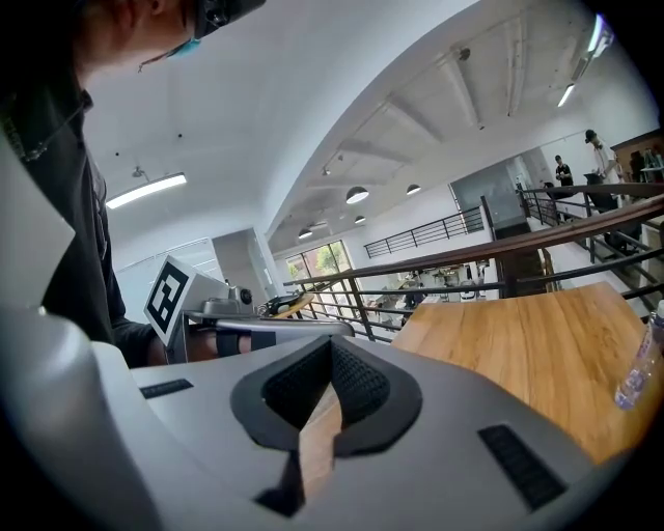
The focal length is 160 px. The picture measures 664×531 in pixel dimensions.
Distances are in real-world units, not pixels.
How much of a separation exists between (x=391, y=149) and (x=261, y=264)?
5126 millimetres

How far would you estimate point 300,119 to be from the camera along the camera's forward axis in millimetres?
1303

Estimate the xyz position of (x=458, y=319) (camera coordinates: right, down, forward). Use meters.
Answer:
(0.548, 0.260, 0.565)

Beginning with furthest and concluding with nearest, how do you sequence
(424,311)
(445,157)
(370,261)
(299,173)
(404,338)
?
1. (370,261)
2. (445,157)
3. (299,173)
4. (424,311)
5. (404,338)

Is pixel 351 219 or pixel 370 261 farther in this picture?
pixel 370 261

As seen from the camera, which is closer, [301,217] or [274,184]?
[274,184]

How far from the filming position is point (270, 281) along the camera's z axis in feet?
10.833

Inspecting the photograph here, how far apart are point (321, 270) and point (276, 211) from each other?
18.096 ft

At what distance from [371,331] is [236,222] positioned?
3175 millimetres

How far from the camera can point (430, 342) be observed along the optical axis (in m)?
0.532

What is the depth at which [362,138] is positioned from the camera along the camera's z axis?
3488 millimetres

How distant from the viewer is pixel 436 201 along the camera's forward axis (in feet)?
18.050

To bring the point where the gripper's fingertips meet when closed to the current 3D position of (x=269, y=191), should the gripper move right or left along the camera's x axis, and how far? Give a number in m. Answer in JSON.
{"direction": "left", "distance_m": 1.117}

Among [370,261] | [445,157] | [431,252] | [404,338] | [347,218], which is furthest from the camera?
[370,261]

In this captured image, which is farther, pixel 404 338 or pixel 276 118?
pixel 276 118

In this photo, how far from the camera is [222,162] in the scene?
7.738 feet

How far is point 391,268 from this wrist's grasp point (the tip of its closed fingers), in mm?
1124

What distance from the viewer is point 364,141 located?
362.2 cm

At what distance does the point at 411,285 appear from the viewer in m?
8.141

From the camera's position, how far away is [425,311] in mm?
756

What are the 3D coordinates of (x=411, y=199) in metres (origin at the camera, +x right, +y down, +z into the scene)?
(3.433, -2.726, 6.295)

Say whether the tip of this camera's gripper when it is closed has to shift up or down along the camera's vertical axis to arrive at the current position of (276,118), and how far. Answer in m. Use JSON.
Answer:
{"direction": "up", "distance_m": 2.001}

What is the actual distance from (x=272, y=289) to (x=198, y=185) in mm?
2732

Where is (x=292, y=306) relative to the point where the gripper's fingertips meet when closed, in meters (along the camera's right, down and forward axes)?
(-0.535, 0.538, 1.863)

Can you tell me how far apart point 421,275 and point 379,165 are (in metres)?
6.140

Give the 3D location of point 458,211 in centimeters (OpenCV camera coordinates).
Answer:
(475.2, -191.9, 495.4)

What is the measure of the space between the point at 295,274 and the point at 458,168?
790.1cm
